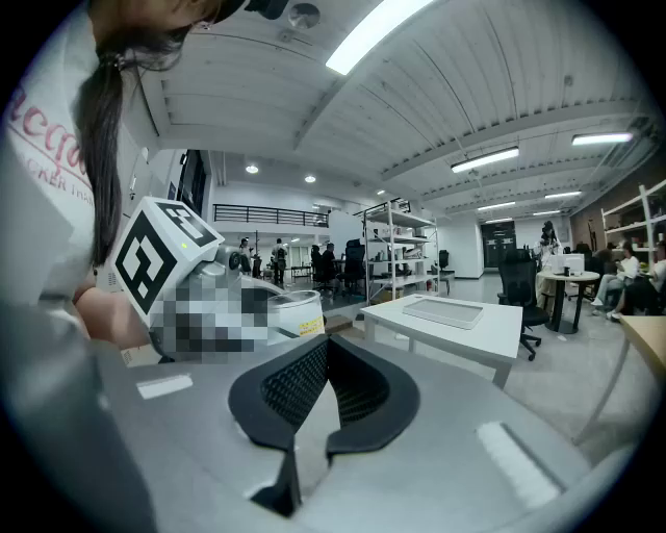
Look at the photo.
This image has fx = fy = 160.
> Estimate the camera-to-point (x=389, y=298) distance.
2.07 meters
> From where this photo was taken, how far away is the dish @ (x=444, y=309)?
0.61 meters
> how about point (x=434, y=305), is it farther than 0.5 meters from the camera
yes
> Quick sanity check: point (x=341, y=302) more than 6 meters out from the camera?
no
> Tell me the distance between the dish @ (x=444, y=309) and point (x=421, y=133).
2.15 meters
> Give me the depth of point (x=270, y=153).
1.63 meters
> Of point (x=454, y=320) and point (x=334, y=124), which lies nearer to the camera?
point (x=454, y=320)
